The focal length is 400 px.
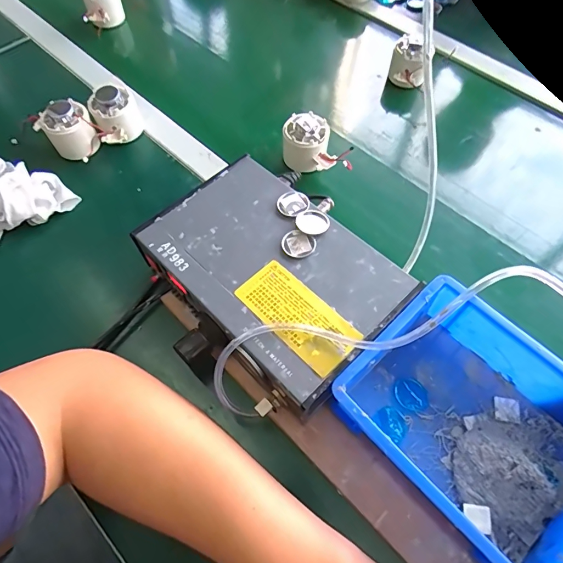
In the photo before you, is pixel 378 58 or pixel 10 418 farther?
pixel 378 58

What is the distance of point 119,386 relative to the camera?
31.0cm

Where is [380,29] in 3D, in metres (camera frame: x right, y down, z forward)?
(0.183, -0.467, 0.736)

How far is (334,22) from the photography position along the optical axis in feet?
2.465

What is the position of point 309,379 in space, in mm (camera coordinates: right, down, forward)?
(22, 77, 311)

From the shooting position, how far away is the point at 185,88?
4.916ft

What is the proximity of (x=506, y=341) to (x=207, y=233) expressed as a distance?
0.282 meters

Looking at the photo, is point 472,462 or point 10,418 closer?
point 10,418

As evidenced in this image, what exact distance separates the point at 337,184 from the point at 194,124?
1.309m

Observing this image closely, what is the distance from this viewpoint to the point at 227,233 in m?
0.385

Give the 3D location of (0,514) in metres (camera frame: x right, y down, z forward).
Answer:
(-0.170, 0.141, 0.241)

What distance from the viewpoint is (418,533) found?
1.038ft

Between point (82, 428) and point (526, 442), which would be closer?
point (82, 428)

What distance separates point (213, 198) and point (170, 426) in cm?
21.9

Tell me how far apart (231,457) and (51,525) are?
0.960 feet

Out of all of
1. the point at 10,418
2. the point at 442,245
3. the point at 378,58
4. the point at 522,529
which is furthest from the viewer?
the point at 378,58

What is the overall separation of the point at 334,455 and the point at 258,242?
20.2cm

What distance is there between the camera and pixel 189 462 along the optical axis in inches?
11.13

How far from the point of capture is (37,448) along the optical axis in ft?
0.870

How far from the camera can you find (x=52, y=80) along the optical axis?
652 millimetres

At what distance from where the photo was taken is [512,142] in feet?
1.766

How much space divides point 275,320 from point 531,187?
394 millimetres

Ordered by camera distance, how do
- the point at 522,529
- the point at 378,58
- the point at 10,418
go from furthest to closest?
the point at 378,58 → the point at 522,529 → the point at 10,418
